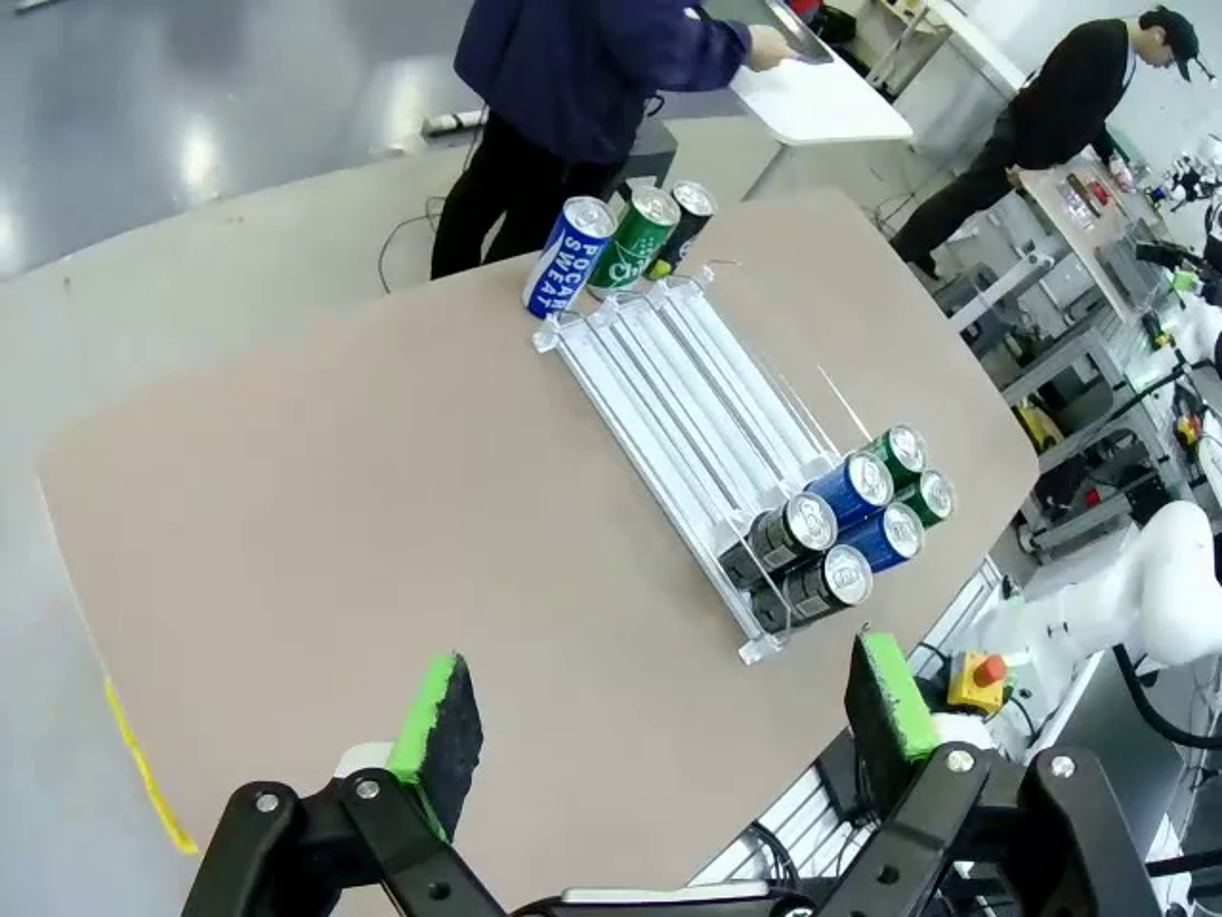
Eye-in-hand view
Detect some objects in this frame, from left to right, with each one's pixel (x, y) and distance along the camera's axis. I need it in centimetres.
1. white table: [256, 583], 48.0 cm
2. blue soda can: [585, 226], 59.7 cm
3. green soda can: [652, 214], 63.8 cm
4. black soda can: [697, 207], 69.3 cm
5. white can rack: [716, 436], 71.1 cm
6. black soda can: [797, 532], 54.5 cm
7. white table: [802, 104], 119.5 cm
8. black soda can: [841, 579], 54.4 cm
9. blue soda can: [860, 488], 57.3 cm
10. blue soda can: [890, 539], 56.4 cm
11. green soda can: [904, 451], 61.7 cm
12. green soda can: [930, 497], 60.6 cm
13. white table: [990, 58], 287.3 cm
14. red emergency stop button: [991, 671], 80.8 cm
15. white table: [1068, 237], 177.6 cm

